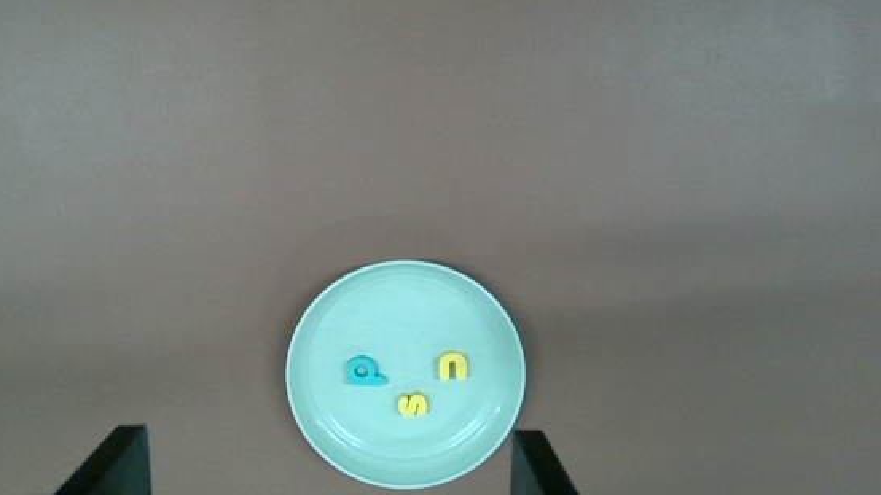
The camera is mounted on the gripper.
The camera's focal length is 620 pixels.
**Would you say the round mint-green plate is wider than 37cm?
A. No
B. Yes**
A. No

